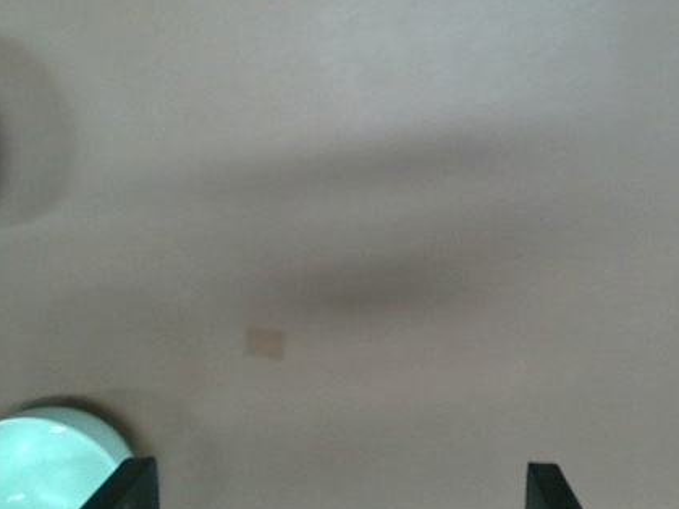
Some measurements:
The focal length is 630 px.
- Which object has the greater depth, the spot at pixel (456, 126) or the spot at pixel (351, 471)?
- The spot at pixel (351, 471).
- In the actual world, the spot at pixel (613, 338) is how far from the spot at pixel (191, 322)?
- 31.6 centimeters.
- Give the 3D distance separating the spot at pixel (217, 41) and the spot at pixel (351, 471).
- 33.8 centimeters.
